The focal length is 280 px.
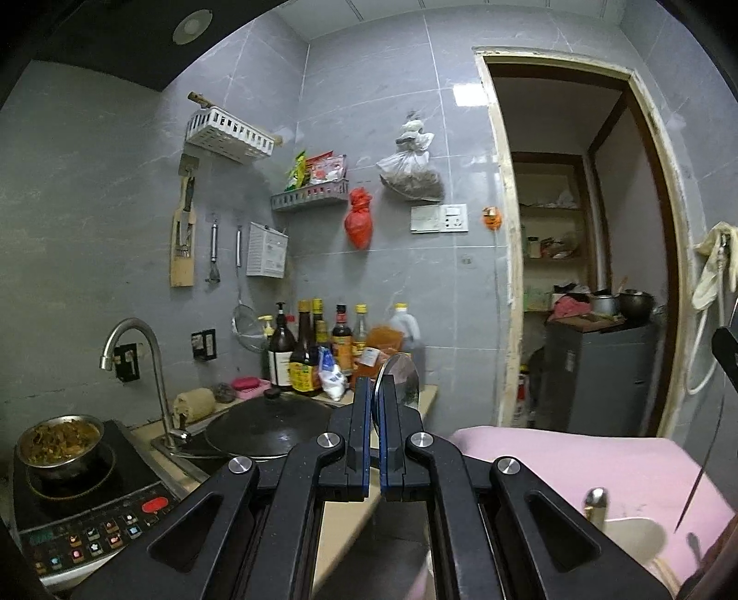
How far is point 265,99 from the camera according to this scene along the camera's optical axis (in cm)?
76.9

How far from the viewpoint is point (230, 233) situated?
2.395 feet

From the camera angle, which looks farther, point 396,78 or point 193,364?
point 396,78

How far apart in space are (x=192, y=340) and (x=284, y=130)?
32.73 inches

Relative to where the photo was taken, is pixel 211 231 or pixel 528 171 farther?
pixel 528 171

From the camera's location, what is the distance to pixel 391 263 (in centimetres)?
86.0

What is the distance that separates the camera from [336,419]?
94 millimetres

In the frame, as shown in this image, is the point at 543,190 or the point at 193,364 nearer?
the point at 193,364

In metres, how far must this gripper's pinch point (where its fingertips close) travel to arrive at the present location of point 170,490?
0.418

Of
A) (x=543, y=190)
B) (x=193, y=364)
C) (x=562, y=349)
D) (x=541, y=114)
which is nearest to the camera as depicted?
(x=193, y=364)

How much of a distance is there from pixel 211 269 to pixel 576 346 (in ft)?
4.578

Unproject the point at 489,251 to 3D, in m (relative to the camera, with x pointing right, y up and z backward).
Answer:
(0.342, 0.174, -0.756)

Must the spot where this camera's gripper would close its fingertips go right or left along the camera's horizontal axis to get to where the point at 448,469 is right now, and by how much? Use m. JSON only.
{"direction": "right", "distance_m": 0.020}

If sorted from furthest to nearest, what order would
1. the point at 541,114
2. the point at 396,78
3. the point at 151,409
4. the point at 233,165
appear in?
the point at 541,114, the point at 396,78, the point at 233,165, the point at 151,409

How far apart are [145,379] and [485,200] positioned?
1013mm

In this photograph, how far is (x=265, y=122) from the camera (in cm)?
79.6

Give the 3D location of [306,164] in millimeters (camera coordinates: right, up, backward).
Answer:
(-226, 519, -885)

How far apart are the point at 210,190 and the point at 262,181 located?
0.765 feet

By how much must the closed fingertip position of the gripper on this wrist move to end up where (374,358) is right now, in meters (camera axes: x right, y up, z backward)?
(0.010, -0.092, -0.629)

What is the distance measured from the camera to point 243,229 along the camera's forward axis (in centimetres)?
77.4

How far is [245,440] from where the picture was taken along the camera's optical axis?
1.408 feet

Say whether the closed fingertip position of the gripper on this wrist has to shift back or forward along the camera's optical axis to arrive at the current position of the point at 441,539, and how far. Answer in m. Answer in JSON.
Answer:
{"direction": "back", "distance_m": 0.088}

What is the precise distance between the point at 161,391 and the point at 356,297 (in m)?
0.638

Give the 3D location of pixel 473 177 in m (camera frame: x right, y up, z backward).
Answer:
(0.309, 0.406, -0.749)

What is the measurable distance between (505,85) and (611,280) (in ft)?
4.727

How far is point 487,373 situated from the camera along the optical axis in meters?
0.782

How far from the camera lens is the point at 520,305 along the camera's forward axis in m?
0.743
